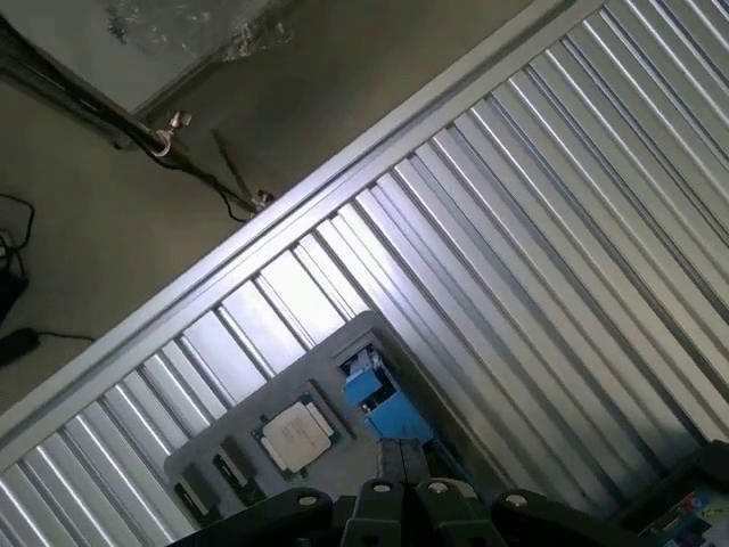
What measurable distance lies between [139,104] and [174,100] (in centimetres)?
15.5

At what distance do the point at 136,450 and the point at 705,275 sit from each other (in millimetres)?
480

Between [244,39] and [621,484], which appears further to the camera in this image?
[244,39]

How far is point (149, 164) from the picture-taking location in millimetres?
1246

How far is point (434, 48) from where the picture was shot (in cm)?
126.5

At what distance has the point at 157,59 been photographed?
1122mm

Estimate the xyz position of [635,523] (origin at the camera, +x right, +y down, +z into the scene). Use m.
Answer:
(0.205, 0.185, 0.334)

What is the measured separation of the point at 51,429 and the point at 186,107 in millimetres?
1117

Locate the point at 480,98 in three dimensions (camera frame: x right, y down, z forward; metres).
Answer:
(0.096, -0.149, 0.368)

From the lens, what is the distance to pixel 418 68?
4.132 ft

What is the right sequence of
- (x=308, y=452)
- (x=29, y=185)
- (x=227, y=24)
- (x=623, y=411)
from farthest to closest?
(x=29, y=185) → (x=227, y=24) → (x=623, y=411) → (x=308, y=452)

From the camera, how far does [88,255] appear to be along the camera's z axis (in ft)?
4.010

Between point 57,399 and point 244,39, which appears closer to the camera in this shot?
point 57,399

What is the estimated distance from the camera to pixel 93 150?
49.23 inches

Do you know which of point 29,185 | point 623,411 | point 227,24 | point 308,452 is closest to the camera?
point 308,452

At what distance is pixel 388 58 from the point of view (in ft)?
4.146

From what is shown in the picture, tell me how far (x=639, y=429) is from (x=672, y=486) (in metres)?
0.044

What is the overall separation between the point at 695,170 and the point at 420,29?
1.107 metres

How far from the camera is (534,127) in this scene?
0.367m

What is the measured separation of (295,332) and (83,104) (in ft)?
0.777

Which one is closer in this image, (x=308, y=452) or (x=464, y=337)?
(x=308, y=452)

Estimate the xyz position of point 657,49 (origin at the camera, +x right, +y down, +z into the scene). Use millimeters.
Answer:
(246, -192, 371)

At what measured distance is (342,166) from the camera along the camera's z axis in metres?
0.364
